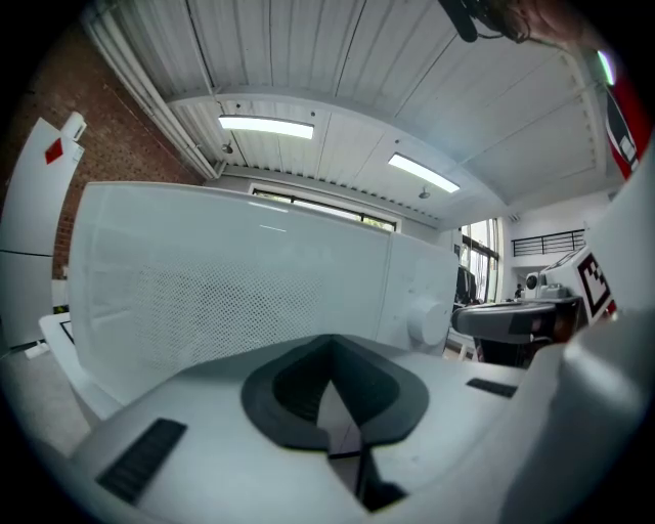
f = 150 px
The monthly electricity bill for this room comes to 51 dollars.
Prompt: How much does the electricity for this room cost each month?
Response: 51 dollars

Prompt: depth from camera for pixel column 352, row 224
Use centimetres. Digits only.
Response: 13

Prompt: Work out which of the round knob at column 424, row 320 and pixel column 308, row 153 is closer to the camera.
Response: round knob at column 424, row 320

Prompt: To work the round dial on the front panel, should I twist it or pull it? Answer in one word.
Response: Twist

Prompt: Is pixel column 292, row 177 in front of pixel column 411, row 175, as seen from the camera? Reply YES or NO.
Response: NO.

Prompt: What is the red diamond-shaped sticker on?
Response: The tall white fridge-like unit

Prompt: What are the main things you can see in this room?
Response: A white microwave, a tall white fridge-like unit, a brick wall, ceiling lights and windows.

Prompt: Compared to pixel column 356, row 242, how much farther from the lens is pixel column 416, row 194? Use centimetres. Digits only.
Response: 266

